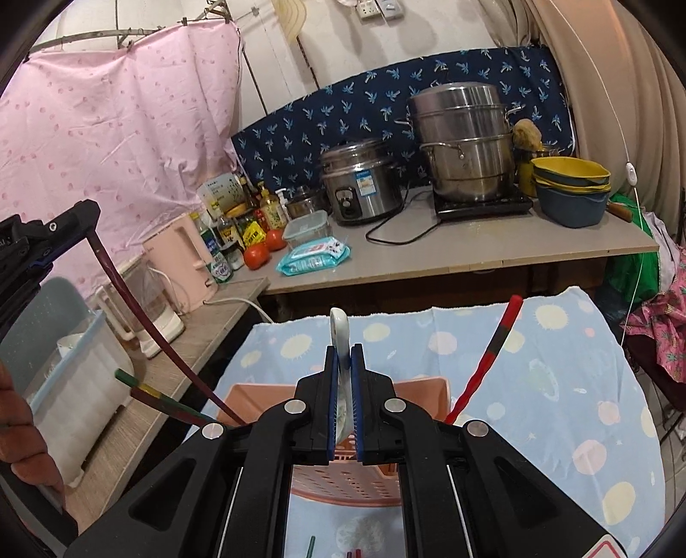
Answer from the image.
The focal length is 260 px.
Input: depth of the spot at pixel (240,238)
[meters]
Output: 0.959 meters
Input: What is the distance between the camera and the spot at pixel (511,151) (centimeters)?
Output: 54.5 centimeters
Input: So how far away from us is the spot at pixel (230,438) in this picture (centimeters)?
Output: 6.5 centimeters
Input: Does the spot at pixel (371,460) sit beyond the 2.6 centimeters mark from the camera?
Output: Yep
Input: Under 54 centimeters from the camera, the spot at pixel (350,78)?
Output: Nope
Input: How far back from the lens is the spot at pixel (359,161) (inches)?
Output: 29.1 inches
